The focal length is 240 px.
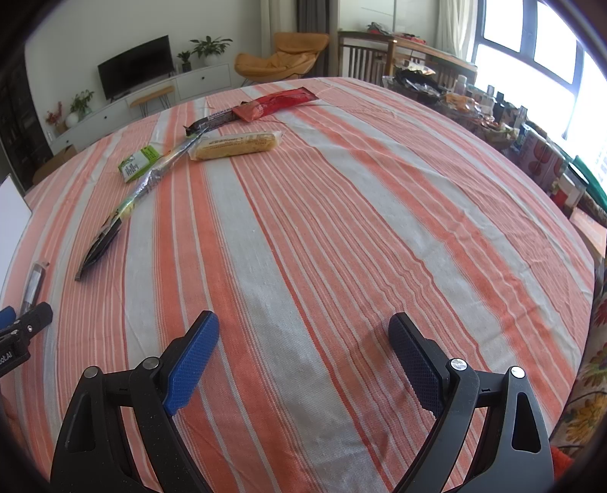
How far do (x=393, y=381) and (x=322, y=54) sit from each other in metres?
2.68

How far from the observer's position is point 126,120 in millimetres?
1747

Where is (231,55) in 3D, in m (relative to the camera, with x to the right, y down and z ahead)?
(-0.797, -2.153, 1.892)

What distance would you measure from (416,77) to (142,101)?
96.03 inches

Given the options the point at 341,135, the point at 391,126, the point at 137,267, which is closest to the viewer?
the point at 137,267

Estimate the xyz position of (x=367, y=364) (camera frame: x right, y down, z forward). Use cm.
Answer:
(3.2, 5.7, 10.1)

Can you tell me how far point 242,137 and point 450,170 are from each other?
225mm

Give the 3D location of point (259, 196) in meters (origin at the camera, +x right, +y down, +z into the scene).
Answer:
(-0.034, -0.039, 0.180)

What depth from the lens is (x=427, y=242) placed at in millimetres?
148

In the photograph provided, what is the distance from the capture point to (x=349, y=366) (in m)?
0.10

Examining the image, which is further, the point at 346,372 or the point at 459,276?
the point at 459,276

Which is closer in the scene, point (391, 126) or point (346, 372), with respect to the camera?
point (346, 372)

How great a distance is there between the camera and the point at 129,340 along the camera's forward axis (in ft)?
0.34

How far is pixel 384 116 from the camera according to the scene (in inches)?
12.04

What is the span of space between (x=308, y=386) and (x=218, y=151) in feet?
0.73

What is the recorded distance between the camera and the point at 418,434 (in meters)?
0.07

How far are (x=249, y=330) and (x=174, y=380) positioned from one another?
5.4 cm

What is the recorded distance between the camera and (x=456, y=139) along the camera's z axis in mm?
276

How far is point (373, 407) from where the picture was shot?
0.09m

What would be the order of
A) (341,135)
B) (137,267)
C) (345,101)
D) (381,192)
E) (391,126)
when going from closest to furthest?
(137,267) → (381,192) → (341,135) → (391,126) → (345,101)

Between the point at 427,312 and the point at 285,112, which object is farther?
the point at 285,112

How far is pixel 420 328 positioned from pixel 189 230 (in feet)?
0.54

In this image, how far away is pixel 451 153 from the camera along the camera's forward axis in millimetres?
241
